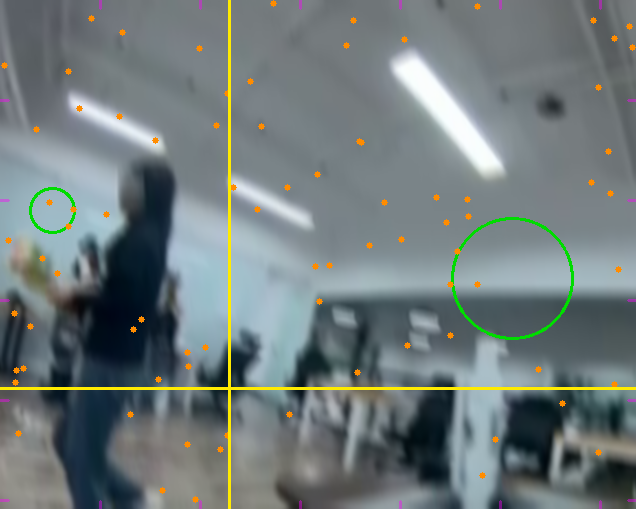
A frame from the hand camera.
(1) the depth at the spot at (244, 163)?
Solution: 18.0 feet
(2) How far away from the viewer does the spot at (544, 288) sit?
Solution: 8.6 feet
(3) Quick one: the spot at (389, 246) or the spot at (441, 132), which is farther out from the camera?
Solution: The spot at (389, 246)
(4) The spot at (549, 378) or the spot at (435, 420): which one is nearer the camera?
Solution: The spot at (435, 420)
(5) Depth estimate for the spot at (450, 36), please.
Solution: 7.7 feet
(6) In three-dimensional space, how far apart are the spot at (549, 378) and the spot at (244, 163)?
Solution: 19.0 feet
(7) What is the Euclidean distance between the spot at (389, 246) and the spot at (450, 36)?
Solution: 10.0 feet
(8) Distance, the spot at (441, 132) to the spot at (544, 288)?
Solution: 6.7 feet
